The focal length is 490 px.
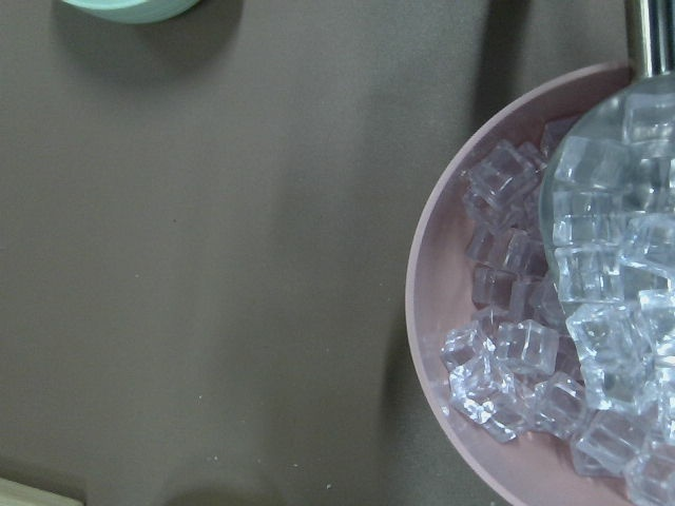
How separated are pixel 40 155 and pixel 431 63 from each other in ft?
0.888

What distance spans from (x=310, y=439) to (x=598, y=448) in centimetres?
16.3

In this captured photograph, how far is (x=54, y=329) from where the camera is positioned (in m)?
0.330

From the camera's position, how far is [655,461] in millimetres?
211

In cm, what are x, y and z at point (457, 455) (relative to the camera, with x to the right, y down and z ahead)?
(7.2, 12.4, 29.6)

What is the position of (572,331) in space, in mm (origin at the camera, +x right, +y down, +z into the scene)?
(101, 35, 212)

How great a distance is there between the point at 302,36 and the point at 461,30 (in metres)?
0.102

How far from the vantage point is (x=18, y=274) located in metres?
0.334

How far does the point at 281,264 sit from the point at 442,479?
16.5 centimetres

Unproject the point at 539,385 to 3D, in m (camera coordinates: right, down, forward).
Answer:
(0.098, 0.066, 0.239)

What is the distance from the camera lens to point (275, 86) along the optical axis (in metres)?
0.318

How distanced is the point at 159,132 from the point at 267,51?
90 mm

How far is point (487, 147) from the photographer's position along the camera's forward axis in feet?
0.730

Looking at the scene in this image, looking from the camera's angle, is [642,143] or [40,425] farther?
[40,425]

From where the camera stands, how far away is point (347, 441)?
30.4 centimetres

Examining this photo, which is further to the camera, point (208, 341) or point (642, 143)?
point (208, 341)

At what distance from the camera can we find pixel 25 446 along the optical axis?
12.96 inches

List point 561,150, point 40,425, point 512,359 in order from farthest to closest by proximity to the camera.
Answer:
point 40,425 → point 512,359 → point 561,150

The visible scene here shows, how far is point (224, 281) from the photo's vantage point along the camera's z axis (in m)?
0.317

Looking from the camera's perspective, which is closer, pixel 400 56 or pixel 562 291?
pixel 562 291

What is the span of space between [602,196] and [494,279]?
7.8 cm

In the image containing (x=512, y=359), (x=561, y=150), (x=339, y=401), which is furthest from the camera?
(x=339, y=401)

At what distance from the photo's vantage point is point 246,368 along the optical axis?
31.4 cm
